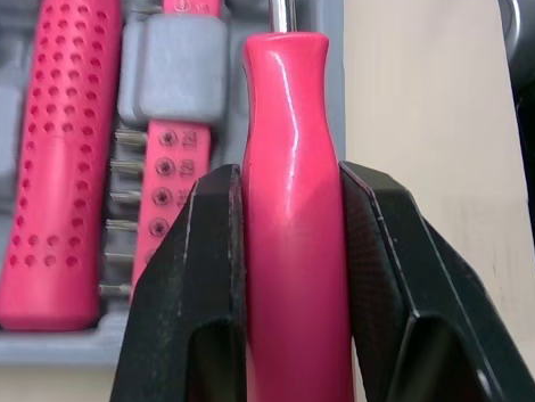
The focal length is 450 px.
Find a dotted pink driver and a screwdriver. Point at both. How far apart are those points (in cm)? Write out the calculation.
Dotted pink driver: pixel (55, 141), depth ≈ 10.8 cm
Screwdriver: pixel (289, 107), depth ≈ 9.1 cm
Difference in the image plane ≈ 5.7 cm
Depth difference = 10.8 - 9.1 = 1.7 cm
Straight-line distance = √(difference in the image plane² + depth difference²) = √(5.7² + 1.7²) = 5.9 cm
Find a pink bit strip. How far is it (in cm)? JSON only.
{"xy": [175, 154], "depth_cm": 11.1}
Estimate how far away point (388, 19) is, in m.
0.151
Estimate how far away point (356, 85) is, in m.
0.144
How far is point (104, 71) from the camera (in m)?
0.117
